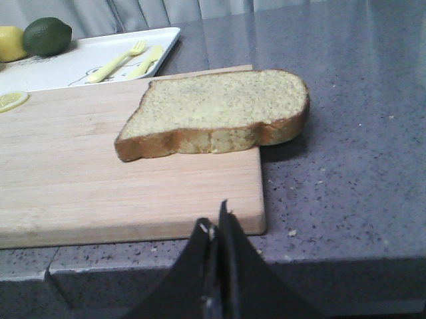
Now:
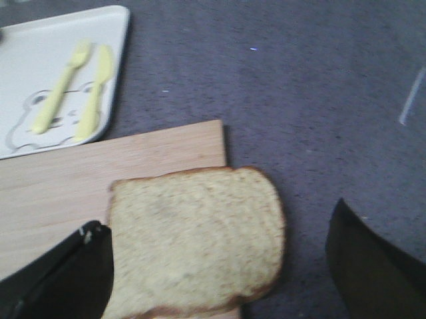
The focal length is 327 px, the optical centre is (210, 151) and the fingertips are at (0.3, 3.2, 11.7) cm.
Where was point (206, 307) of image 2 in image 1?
[226, 127]
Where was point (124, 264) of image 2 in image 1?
[155, 112]
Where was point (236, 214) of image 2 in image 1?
[262, 89]
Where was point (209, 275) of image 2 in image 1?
[232, 114]
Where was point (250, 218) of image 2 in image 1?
[274, 90]
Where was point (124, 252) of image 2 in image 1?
[156, 107]
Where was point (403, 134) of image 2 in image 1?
out of view
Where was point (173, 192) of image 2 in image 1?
[204, 82]
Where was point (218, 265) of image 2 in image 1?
[241, 109]
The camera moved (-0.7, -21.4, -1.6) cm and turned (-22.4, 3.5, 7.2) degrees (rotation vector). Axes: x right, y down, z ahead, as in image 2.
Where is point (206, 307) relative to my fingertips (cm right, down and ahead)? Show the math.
Same point in image 1: (226, 127)
Lens distortion: small
Without the rotation = (226, 127) rotated by (22.4, -3.5, -7.2) degrees = (194, -13)
Disparity in y = -13 - 307 = -320 px
Pixels from centre = -13 - 151 = -164 px
Depth = (focal length * move down - pixels from centre * move ahead) / disparity = (327 * (-21.4) - (-164) * (-1.6)) / (-320) = (-6997.8 - 262.4) / (-320) = -7260.2 / (-320) = 22.7 cm
Right of the camera = (x - centre x) * depth / focal length = (206 - 210) * 22.7 / 327 = -0.3 cm
Down from the camera = (y - centre y) * depth / focal length = (307 - 151) * 22.7 / 327 = 10.8 cm
Offset = (right, down, depth) - fingertips = (-0.3, 10.8, 22.7) - (0.3, 3.2, 11.7) = (-0.6, 7.6, 11.0) cm
Between the fingers? no
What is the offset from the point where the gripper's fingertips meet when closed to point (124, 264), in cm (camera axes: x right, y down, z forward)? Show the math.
Same point in image 1: (155, 112)
Lens distortion: small
Without the rotation = (155, 112) rotated by (22.4, -3.5, -7.2) degrees = (111, -23)
Disparity in y = -23 - 264 = -287 px
Pixels from centre = -23 - 151 = -174 px
Depth = (focal length * move down - pixels from centre * move ahead) / disparity = (327 * (-21.4) - (-174) * (-1.6)) / (-287) = (-6997.8 - 278.4) / (-287) = -7276.2 / (-287) = 25.4 cm
Right of the camera = (x - centre x) * depth / focal length = (124 - 210) * 25.4 / 327 = -6.7 cm
Down from the camera = (y - centre y) * depth / focal length = (264 - 151) * 25.4 / 327 = 8.8 cm
Offset = (right, down, depth) - fingertips = (-6.7, 8.8, 25.4) - (0.3, 3.2, 11.7) = (-7.0, 5.6, 13.7) cm
Between the fingers? no
